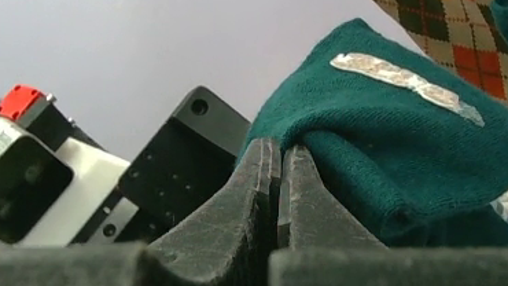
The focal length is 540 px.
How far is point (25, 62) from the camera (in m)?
0.778
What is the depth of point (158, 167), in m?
0.251
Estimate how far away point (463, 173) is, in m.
0.149
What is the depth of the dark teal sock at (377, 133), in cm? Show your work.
Actual span ≈ 6.7 cm
Edge pixels: (285, 82), (492, 198)
Span in pixels = √((492 − 285)² + (198 − 82)²) = 237 px
Depth = focal length × actual span / span in pixels = 540 × 6.7 / 237 = 15.3 cm
